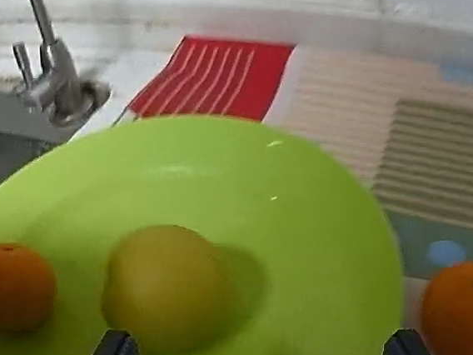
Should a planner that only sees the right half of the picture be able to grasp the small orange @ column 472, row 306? yes
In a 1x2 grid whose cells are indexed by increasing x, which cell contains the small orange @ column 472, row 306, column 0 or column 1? column 1
